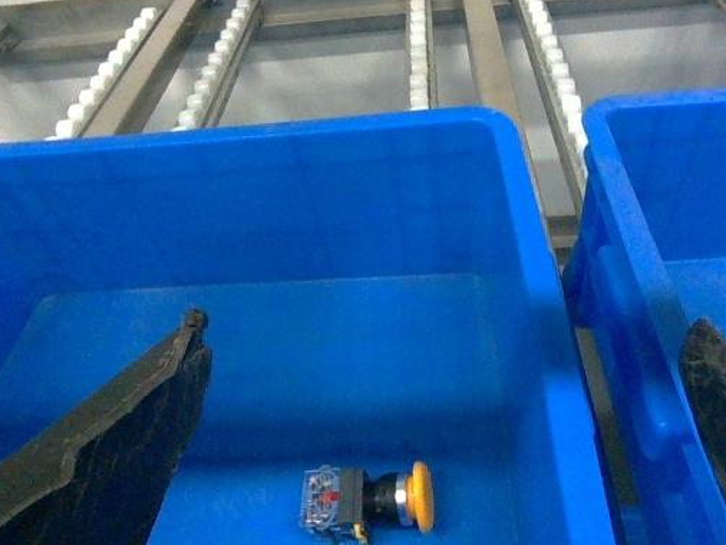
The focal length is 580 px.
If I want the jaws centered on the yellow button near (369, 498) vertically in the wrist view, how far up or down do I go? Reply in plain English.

Estimate: 25.2 cm down.

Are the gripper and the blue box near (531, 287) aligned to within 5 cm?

No.

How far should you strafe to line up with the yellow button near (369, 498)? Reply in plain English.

Approximately 2.5 cm left.

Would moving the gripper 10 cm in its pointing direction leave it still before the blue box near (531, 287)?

Yes.

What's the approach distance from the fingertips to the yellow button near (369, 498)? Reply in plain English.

The yellow button near (369, 498) is 13.9 cm ahead.

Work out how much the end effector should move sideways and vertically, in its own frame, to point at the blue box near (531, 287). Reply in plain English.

Shift 5.8 cm right and 10.4 cm down.

